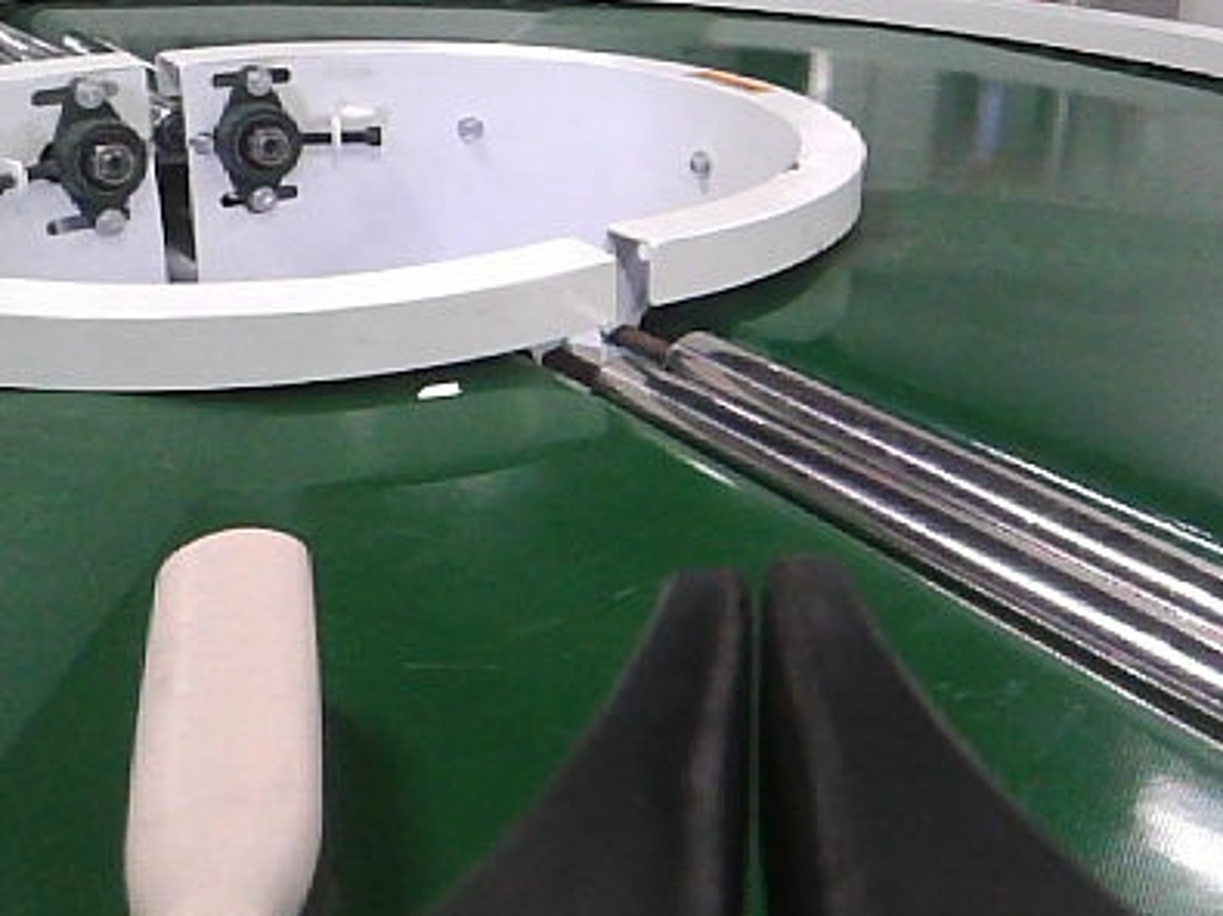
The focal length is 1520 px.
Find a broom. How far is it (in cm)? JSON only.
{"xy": [224, 744], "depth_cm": 32.5}
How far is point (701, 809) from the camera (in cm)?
8.7
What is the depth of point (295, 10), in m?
1.553
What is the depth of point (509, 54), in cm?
115.5
